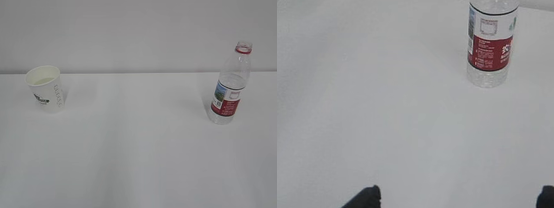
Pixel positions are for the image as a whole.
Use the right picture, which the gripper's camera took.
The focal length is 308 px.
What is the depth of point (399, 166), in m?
0.382
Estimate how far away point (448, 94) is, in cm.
46.3
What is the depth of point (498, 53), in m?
0.427
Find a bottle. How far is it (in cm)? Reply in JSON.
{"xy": [491, 40], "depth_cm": 40.8}
